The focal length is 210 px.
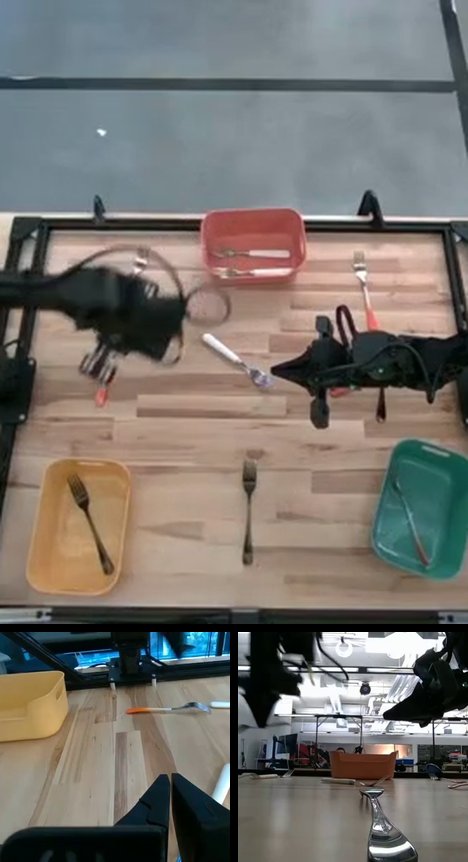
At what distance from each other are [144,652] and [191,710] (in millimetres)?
259

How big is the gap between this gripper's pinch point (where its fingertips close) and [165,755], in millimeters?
216

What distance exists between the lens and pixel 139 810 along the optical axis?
66 millimetres

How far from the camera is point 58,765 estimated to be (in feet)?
1.102

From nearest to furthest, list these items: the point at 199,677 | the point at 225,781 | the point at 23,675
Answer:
1. the point at 225,781
2. the point at 23,675
3. the point at 199,677

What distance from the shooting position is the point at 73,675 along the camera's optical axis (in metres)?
0.561

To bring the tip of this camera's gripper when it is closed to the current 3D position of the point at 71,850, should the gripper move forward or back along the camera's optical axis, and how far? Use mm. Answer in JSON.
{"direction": "back", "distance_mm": 69}

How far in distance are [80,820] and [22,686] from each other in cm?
33.7

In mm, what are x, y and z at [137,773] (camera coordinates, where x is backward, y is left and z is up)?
(-294, -33, -38)

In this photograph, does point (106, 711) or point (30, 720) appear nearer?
point (30, 720)

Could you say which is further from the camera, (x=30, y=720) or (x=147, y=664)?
(x=147, y=664)

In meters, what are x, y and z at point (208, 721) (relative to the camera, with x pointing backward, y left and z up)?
(-0.368, -0.177, 0.048)

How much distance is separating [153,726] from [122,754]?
93 millimetres

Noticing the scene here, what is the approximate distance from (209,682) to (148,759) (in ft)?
1.085

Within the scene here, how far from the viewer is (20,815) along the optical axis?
0.272m

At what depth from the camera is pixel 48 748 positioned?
377 mm

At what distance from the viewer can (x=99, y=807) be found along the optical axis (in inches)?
10.23

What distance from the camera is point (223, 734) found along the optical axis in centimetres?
33.1

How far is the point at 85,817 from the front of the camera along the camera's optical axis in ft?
0.830

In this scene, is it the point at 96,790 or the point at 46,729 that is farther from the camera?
the point at 46,729

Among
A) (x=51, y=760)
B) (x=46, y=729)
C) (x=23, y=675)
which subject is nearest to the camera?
(x=51, y=760)

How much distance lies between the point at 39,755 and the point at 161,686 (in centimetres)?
33.8

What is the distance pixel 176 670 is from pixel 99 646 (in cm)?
42.1

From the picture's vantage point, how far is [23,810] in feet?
0.911

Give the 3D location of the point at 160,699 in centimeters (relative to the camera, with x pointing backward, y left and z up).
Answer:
(-46.3, -10.5, 10.7)

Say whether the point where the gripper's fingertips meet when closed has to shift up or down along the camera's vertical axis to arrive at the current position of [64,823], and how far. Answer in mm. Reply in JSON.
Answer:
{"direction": "down", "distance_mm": 70}

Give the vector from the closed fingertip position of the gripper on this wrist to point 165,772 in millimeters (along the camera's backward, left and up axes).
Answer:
(-181, -43, -17)
